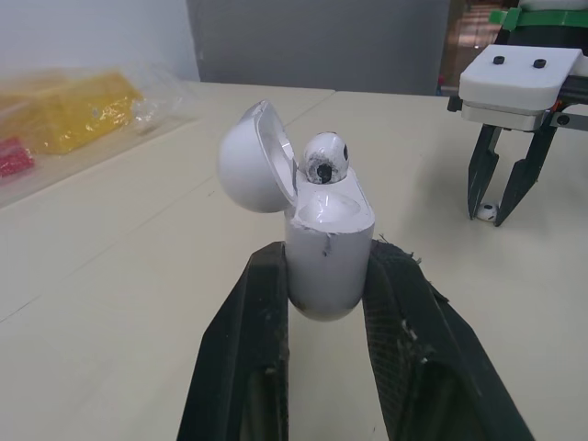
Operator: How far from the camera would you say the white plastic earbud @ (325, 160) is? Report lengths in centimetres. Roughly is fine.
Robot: Approximately 8 cm.
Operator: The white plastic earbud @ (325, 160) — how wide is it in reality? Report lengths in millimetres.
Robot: 11 mm or so.
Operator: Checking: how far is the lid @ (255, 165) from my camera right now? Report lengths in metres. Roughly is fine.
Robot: I'd estimate 0.07 m.
